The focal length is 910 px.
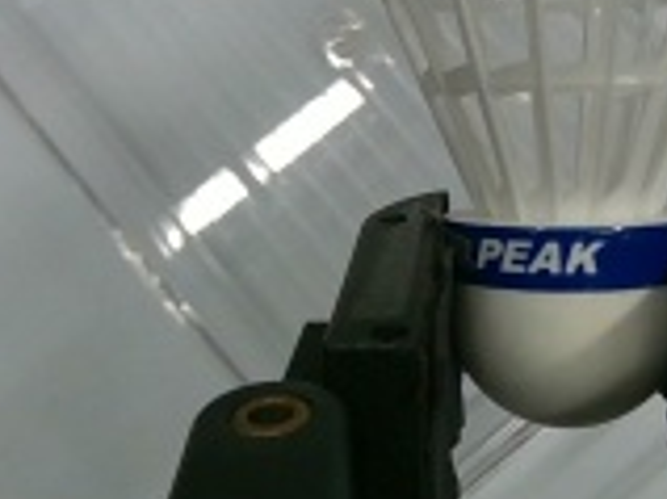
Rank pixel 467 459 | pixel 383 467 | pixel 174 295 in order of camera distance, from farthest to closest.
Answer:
pixel 174 295 → pixel 467 459 → pixel 383 467

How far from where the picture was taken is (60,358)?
0.949ft

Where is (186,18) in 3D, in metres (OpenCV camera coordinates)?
(-0.045, -0.073, 0.298)

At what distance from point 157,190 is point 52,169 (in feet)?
0.111

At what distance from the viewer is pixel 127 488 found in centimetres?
28.0

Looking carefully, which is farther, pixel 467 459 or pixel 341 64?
pixel 341 64

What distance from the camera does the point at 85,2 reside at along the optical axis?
11.99 inches

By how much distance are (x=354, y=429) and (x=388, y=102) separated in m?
0.217

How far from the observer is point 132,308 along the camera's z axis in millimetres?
288

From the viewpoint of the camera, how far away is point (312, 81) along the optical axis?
289 mm

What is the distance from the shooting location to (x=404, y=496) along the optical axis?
0.256 feet

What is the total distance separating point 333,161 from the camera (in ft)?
0.932

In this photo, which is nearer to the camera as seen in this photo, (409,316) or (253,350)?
(409,316)

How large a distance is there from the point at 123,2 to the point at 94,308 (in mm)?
97

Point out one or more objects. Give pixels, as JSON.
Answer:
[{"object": "white plastic shuttlecock", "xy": [568, 10]}]

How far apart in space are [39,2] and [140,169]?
0.214 ft

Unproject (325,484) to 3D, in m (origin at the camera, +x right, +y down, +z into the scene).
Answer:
(0.000, 0.017, 0.065)

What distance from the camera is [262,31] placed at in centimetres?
29.4
